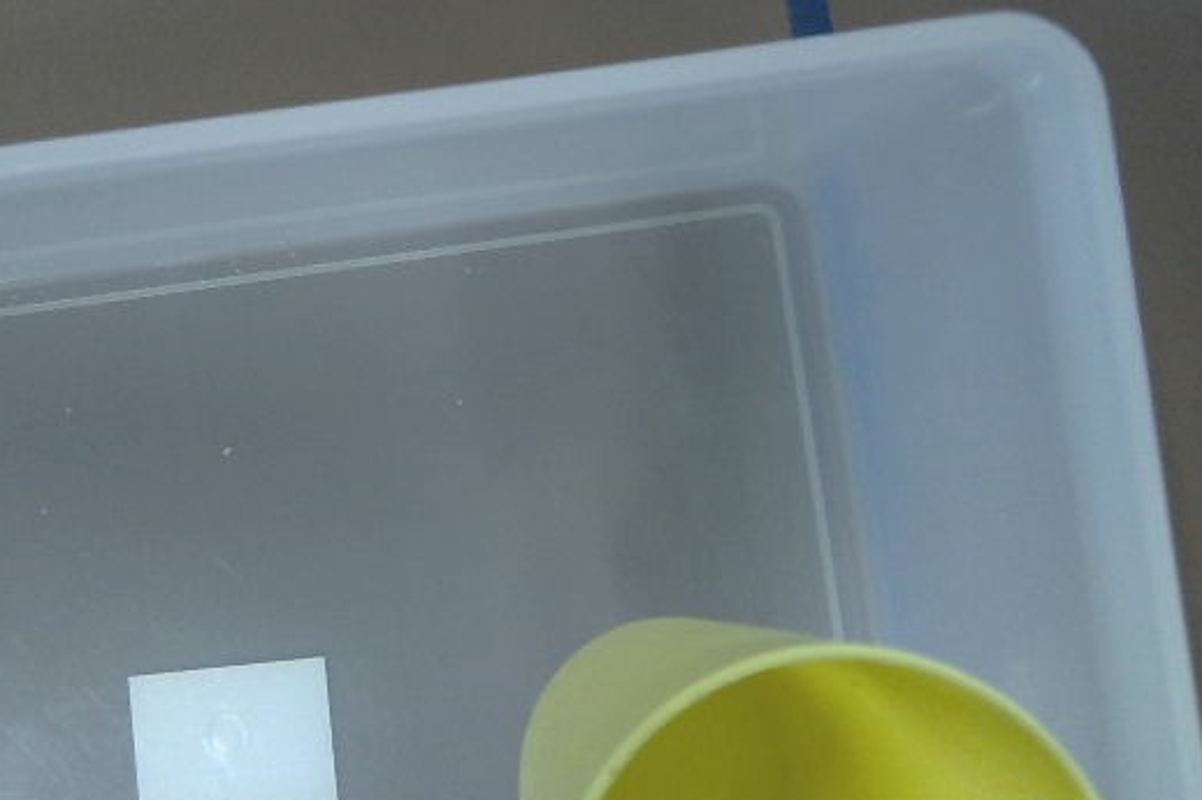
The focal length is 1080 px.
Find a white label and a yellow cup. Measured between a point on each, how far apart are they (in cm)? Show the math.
White label: pixel (233, 743), depth ≈ 24.7 cm
Yellow cup: pixel (794, 766), depth ≈ 21.3 cm
Difference across the image ≈ 11.8 cm
Depth difference = 24.7 - 21.3 = 3.4 cm
Distance = sqrt(difference across the image^2 + depth difference^2) = sqrt(11.8^2 + 3.4^2) = 12.3 cm
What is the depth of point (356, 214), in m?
0.252
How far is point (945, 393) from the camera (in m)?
0.206
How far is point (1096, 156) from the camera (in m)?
0.155
